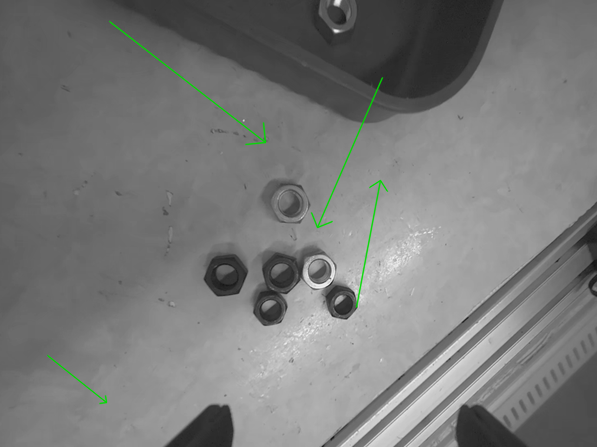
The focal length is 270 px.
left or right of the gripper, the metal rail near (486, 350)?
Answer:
right
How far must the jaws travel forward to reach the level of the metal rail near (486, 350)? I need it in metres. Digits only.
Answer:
0.129
